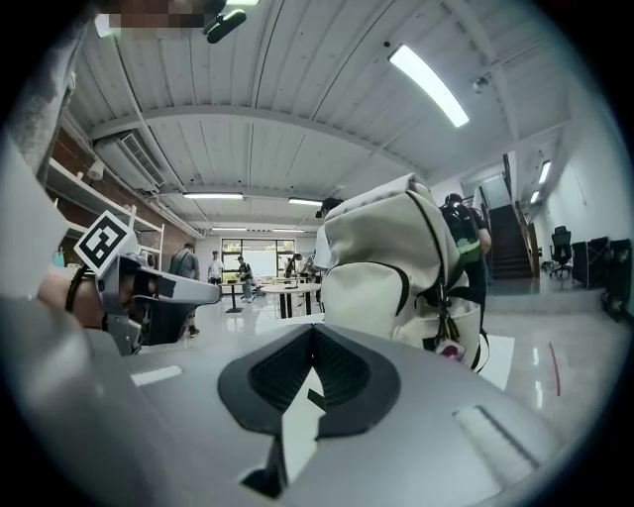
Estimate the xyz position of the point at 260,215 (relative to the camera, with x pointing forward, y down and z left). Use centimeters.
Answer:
(458.3, -116.5, 176.4)

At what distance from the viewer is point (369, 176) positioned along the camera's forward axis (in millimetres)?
2891

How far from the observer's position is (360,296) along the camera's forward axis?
26.6cm

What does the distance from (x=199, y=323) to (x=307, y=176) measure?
11.993ft

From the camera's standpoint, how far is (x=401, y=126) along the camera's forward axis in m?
1.580

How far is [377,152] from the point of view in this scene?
1957 millimetres

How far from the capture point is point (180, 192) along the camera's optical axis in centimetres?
241.1

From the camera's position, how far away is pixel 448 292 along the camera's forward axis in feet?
0.579

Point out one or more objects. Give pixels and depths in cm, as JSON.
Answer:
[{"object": "backpack", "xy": [396, 262], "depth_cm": 23.6}]

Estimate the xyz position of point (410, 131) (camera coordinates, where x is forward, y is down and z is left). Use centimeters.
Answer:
(164.1, -180.7, -143.9)

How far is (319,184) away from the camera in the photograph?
321.0cm

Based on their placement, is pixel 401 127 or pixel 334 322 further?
pixel 401 127

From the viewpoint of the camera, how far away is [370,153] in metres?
2.002

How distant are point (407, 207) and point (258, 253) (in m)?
4.786

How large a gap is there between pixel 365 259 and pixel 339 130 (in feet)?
7.362

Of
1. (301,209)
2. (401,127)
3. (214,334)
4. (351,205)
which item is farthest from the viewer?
(301,209)

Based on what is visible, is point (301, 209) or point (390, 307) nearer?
point (390, 307)

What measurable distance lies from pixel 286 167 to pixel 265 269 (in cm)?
315.3
